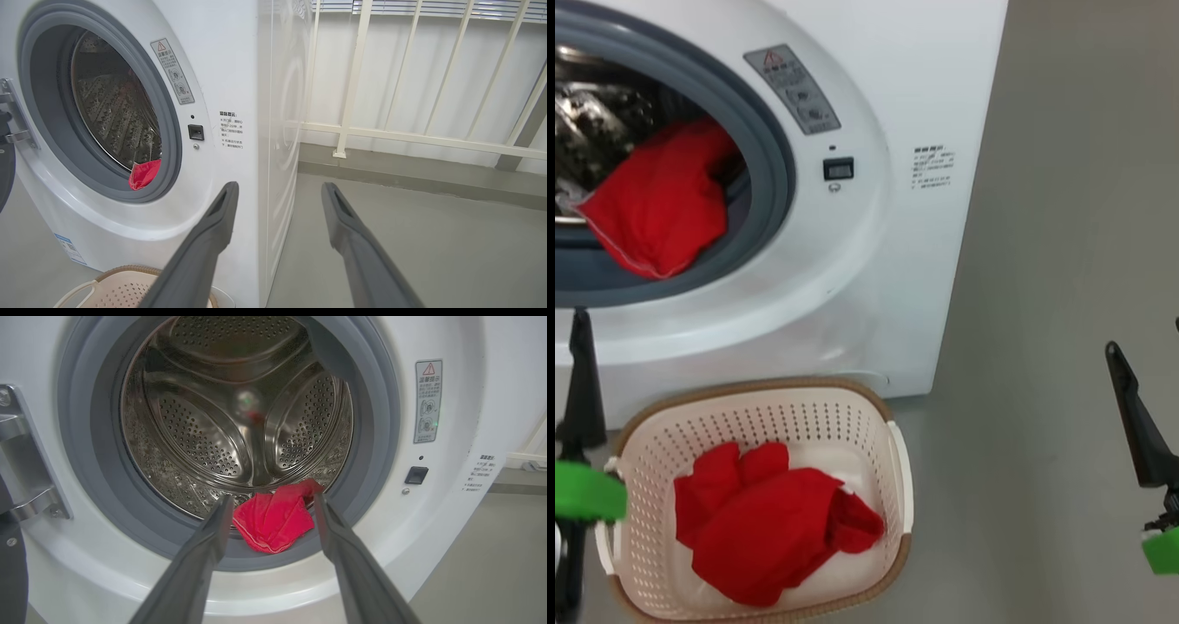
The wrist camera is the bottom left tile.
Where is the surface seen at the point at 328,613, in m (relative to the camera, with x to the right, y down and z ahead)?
(0.088, 0.236, 0.327)

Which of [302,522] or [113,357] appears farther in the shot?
[302,522]

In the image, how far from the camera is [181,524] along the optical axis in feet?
0.996

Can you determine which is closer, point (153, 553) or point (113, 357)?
point (113, 357)

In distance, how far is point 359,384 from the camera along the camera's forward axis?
0.196 metres

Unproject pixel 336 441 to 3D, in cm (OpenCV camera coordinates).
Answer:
(17.0, -6.1, 55.9)

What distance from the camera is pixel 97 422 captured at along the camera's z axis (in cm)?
19.2

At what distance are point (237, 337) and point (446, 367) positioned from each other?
392 mm

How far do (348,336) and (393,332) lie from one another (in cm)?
4.0

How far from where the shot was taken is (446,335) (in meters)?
0.169

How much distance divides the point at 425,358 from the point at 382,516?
7.14 inches

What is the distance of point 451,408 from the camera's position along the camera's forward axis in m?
0.201

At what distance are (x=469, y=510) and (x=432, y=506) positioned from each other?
4.9cm

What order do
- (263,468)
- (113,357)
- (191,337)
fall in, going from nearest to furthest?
1. (113,357)
2. (191,337)
3. (263,468)

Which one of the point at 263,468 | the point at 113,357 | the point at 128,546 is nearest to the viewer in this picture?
the point at 113,357

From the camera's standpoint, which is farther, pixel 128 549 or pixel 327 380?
pixel 327 380

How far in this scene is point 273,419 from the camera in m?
0.534

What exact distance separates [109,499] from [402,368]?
1.035ft

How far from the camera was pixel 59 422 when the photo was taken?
17.6cm

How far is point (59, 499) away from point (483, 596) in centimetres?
99.3

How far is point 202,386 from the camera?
1.559 ft

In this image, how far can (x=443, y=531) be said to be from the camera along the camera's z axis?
0.858ft

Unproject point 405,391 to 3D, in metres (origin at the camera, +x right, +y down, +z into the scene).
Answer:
(0.124, -0.069, 0.192)
